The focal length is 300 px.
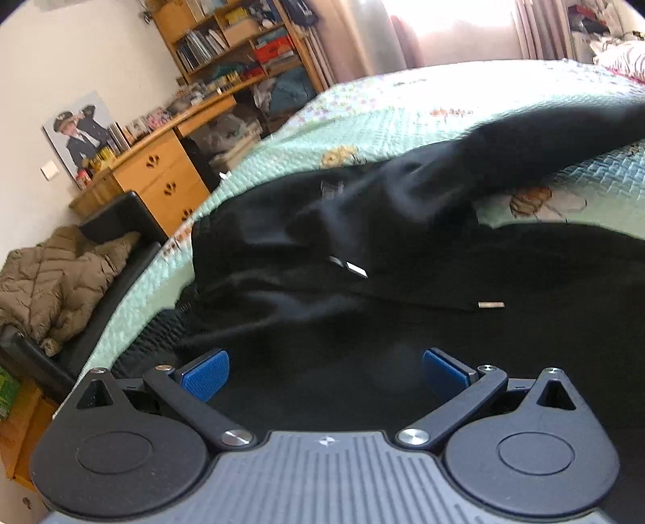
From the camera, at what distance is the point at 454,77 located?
34.70 inches

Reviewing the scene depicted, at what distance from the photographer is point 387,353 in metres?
0.221

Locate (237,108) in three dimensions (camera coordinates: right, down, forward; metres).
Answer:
(-0.672, -1.278, 1.949)

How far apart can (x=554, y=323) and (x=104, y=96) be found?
7.244 ft

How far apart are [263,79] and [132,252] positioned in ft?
5.370

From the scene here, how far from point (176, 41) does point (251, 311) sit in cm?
257.5

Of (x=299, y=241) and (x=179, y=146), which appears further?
(x=179, y=146)

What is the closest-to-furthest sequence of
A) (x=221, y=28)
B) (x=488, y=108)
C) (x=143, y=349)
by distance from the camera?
(x=143, y=349) → (x=488, y=108) → (x=221, y=28)

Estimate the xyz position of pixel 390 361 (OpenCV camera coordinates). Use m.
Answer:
(0.048, 0.062, 0.215)

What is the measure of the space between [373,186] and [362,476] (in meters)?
0.339

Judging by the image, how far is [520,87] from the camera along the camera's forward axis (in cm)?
63.2

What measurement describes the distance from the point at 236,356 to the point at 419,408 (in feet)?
0.515

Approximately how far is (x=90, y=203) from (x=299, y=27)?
1.742 metres

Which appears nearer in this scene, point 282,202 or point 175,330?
point 175,330

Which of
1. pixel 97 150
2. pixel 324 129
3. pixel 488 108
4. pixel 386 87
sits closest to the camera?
pixel 488 108

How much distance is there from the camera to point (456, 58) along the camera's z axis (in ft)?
5.390

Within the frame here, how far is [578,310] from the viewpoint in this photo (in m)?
0.177

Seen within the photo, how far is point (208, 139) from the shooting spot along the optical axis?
1.845 m

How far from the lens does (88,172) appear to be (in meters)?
1.175

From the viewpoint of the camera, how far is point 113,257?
2.881 ft

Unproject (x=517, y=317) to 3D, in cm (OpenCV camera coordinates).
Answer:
(14.8, 3.1, 19.9)

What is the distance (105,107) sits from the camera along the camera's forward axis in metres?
1.212

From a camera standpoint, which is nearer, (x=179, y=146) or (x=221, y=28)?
(x=179, y=146)
